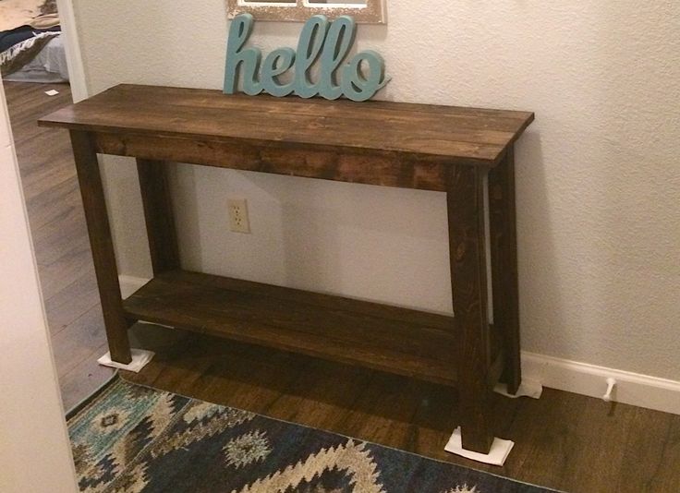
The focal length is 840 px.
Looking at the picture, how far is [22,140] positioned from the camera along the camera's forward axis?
441 cm

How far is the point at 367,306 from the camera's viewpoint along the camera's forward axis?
91.5 inches

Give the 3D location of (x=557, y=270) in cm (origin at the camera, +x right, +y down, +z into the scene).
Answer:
(55, 6, 211)

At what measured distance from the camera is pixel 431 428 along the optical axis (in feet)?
6.93

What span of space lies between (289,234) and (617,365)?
96 cm

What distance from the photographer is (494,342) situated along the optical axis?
84.3 inches

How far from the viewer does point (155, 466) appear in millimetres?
2045

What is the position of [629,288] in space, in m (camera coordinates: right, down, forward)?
(0.71, 0.10, 2.05)

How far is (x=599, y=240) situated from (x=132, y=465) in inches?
49.7

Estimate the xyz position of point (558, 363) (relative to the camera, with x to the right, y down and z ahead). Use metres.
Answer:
(0.57, 0.31, 2.21)

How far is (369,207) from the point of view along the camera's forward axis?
2.26 meters

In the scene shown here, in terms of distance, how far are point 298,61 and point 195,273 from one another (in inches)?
31.3

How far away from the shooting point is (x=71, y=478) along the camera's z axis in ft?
3.94

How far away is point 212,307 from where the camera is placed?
237cm

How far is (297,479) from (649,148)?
1113mm

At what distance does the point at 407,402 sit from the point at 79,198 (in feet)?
6.71

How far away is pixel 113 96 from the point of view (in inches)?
91.7

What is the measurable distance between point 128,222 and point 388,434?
3.64ft
